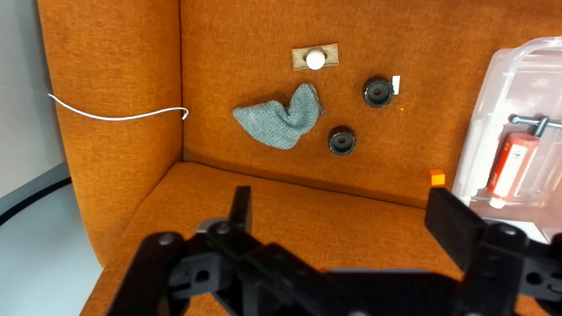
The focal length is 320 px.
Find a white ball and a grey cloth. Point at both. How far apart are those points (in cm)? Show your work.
White ball: at (315, 57), depth ≈ 61.7 cm
Grey cloth: at (275, 124), depth ≈ 65.9 cm
Difference across the image ≈ 14.5 cm
Depth difference = 65.9 − 61.7 = 4.2 cm
Distance = √(difference across the image² + depth difference²) = √(14.5² + 4.2²) = 15.1 cm
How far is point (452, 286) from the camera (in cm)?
9.0
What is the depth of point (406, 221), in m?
0.71
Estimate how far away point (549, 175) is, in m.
0.68
